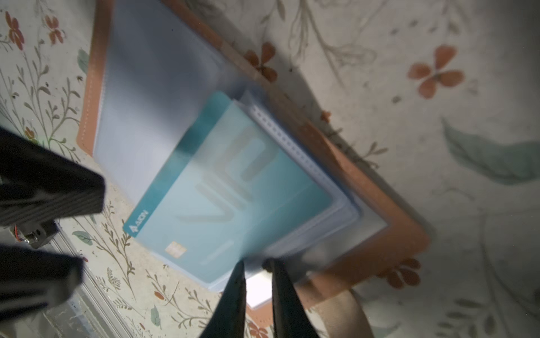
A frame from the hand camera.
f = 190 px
What's the distance between the gripper's fingertips and the blue VIP card at (229, 195)? Don't use digits.
five centimetres
What's the distance between the gripper's fingertips and the beige strap at (340, 311)? Don't use digits.
four centimetres
